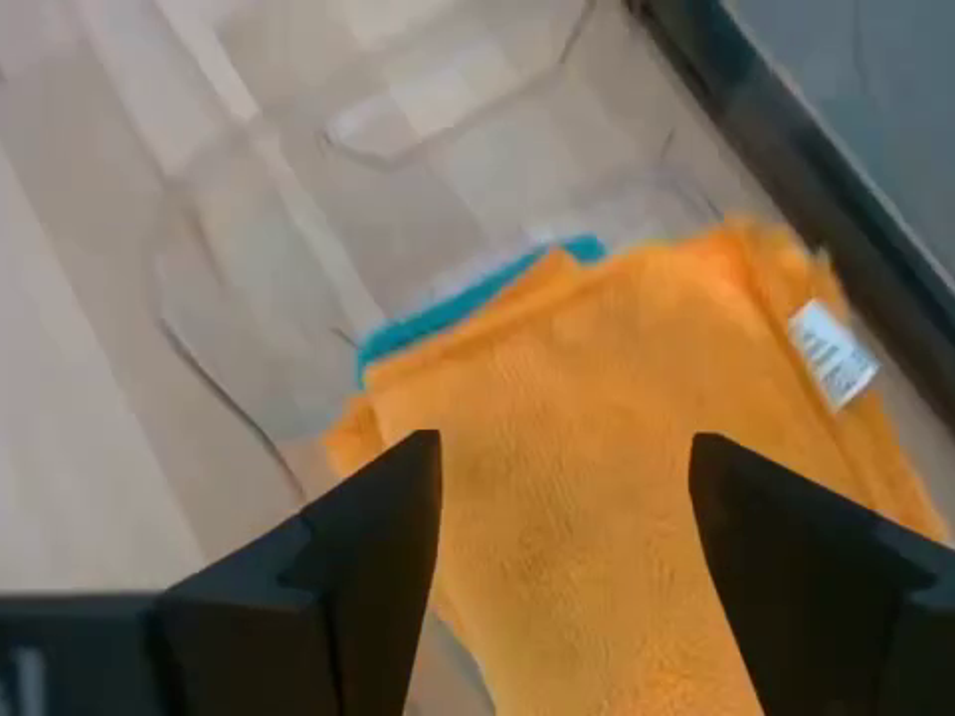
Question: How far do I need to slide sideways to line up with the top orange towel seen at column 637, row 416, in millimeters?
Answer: Right 14 mm.

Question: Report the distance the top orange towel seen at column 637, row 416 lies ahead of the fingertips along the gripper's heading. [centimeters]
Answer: 2.6 cm.

